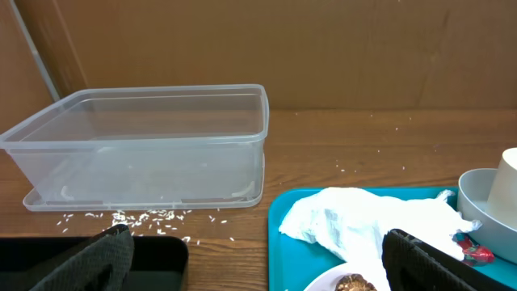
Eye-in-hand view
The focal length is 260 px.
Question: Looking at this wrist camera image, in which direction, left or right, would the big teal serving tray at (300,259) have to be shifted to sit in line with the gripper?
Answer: left

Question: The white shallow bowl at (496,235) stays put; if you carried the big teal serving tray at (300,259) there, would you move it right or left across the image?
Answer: right

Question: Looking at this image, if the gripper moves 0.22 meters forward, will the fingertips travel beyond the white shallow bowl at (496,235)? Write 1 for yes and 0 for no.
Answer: 1

